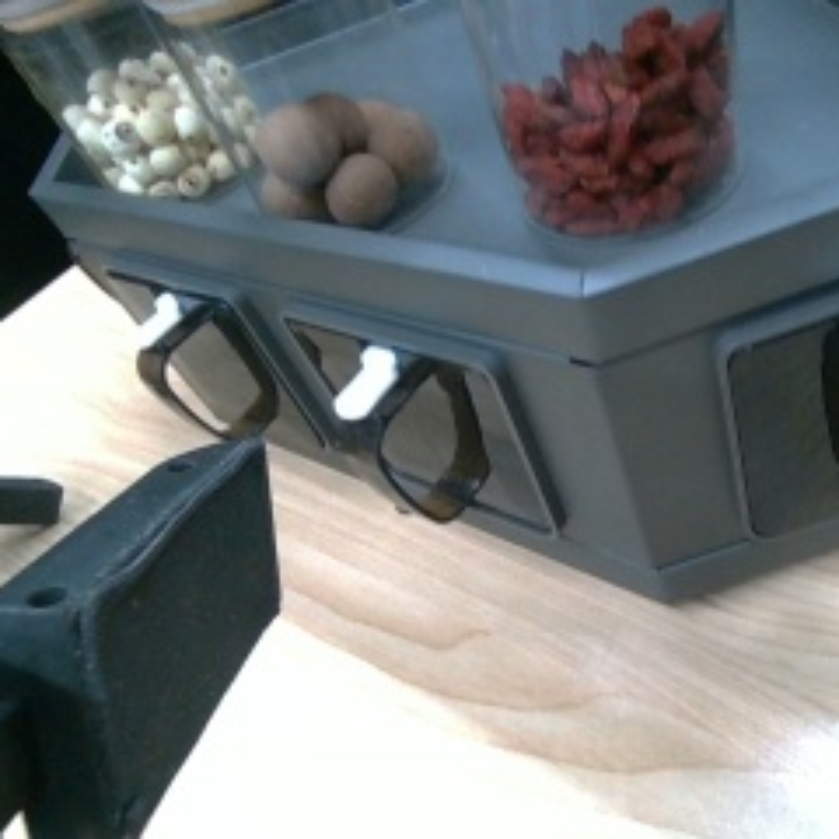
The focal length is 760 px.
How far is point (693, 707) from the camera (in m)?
0.234
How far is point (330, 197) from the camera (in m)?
0.224
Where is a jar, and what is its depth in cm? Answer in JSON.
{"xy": [606, 75], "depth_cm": 17.1}
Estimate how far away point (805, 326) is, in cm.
17.2
